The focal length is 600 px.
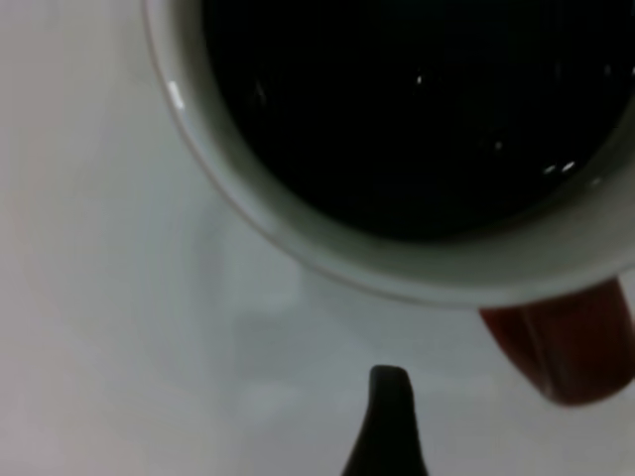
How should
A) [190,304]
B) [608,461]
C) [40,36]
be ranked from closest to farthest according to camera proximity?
[40,36]
[190,304]
[608,461]

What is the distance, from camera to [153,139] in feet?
0.587

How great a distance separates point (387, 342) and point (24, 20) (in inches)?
5.69

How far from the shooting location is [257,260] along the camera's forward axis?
0.623 ft

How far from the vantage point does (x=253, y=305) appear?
194 mm

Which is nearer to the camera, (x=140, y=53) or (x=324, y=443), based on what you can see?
(x=140, y=53)

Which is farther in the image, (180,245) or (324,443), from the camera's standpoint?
(324,443)

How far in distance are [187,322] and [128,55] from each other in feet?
0.272

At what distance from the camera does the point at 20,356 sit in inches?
7.68

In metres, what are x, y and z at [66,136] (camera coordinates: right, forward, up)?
(-0.071, 0.178, 0.031)

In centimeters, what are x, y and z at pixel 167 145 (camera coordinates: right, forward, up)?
(-4.3, 17.9, 2.9)

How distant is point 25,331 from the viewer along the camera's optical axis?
19.3 cm

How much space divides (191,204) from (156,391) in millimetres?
65

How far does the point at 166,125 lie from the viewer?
17.8 centimetres

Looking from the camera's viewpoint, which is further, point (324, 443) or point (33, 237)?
point (324, 443)

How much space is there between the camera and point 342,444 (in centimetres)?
20.8

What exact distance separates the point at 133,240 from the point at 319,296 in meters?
0.061

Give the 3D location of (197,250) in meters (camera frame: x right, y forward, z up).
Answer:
(-0.036, 0.188, -0.002)

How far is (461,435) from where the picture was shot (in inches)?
8.24

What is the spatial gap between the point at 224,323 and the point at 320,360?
1.34 inches

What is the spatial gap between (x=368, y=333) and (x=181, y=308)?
0.201 ft

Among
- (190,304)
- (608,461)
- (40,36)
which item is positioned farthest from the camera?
(608,461)

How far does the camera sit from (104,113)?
176mm
